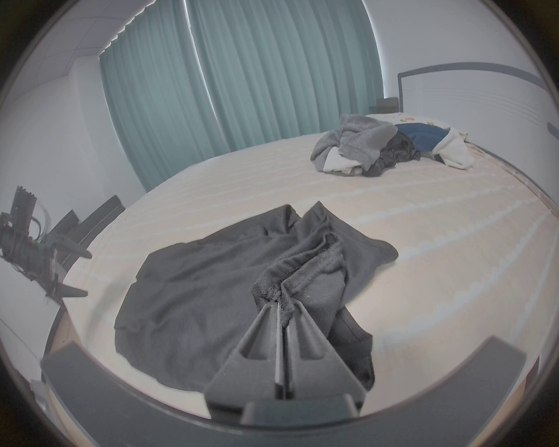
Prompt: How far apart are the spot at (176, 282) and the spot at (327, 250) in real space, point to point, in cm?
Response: Roughly 16.9 cm.

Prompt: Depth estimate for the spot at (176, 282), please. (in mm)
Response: Somewhere near 147 mm.

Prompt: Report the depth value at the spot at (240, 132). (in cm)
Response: The depth is 138.9 cm.

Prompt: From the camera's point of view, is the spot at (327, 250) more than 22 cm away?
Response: No.

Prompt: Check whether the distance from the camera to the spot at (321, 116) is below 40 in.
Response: No.

